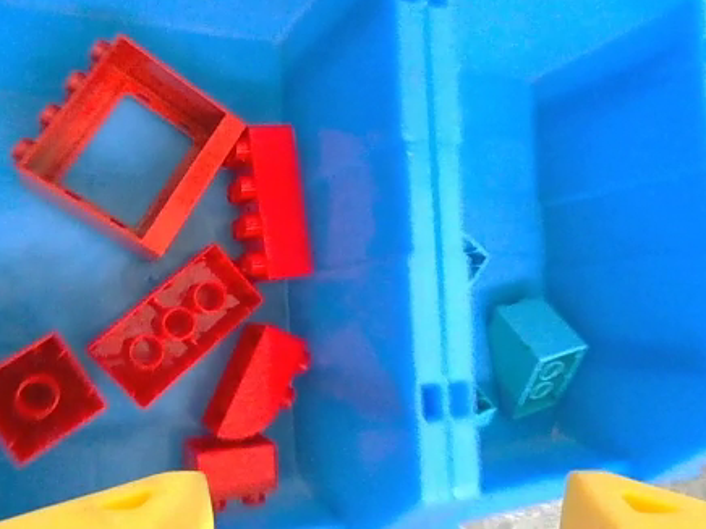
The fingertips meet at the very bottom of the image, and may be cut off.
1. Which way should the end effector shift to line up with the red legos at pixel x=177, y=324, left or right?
left
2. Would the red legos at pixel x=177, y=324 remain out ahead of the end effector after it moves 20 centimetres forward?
no
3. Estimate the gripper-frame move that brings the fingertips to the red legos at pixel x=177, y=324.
left by 8.2 centimetres, down by 5.6 centimetres, forward by 14.6 centimetres
